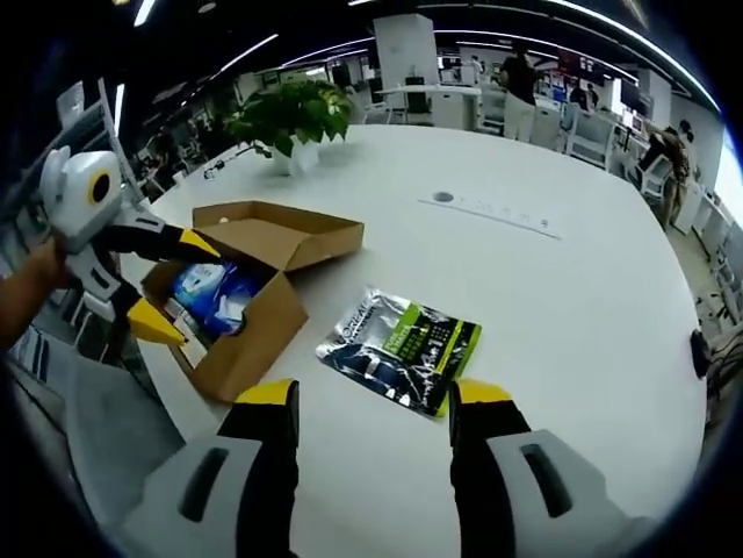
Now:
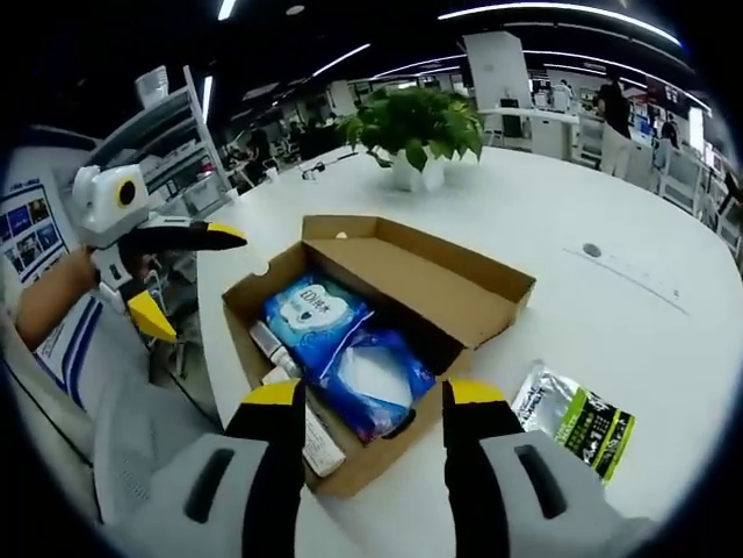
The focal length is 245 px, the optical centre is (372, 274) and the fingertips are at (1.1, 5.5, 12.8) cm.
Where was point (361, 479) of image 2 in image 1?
[221, 370]
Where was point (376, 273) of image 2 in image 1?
[241, 241]
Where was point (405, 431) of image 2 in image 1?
[245, 331]
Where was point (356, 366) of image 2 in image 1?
[226, 306]
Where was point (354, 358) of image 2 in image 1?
[225, 301]
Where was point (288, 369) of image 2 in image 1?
[189, 324]
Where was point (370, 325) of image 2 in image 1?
[235, 277]
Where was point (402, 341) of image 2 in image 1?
[252, 281]
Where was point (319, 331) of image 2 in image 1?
[205, 289]
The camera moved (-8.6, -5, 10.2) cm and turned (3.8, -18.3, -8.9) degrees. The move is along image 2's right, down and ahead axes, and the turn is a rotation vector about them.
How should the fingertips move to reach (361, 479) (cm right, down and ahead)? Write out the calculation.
In image 1: (221, 370)
Lens distortion: too large to triangulate
Depth: about 14.9 cm
Right of the camera: about -0.9 cm
Down from the camera: about 16.8 cm
From the fingertips = (right, down, depth) - fingertips = (-0.9, 16.8, 14.9) - (1.1, 5.5, 12.8) = (-2.0, 11.3, 2.1) cm
Between the fingers? no
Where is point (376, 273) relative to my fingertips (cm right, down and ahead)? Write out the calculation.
In image 1: (241, 241)
Lens distortion: too large to triangulate
Depth: about 28.3 cm
Right of the camera = (x - centre x) * depth / focal length = (376 - 372) * 28.3 / 245 = 0.5 cm
Down from the camera = (y - centre y) * depth / focal length = (273 - 274) * 28.3 / 245 = -0.1 cm
From the fingertips = (right, down, depth) - fingertips = (0.5, -0.1, 28.3) - (1.1, 5.5, 12.8) = (-0.6, -5.6, 15.5) cm
Between the fingers? no
